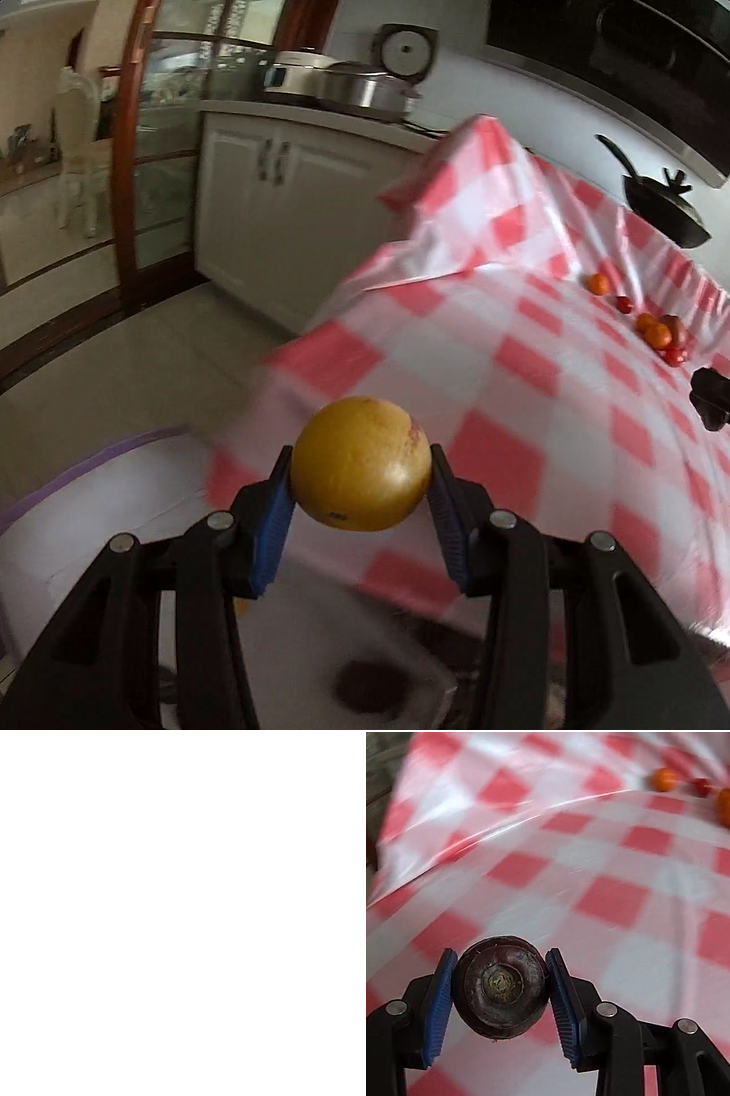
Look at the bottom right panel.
The depth of the table at (x=655, y=905) is 23.2 centimeters.
From where the picture was taken, the dark purple fruit at (x=501, y=988) is about 9.9 centimeters away.
The dark purple fruit at (x=501, y=988) and the table at (x=655, y=905) are 17.7 centimeters apart.
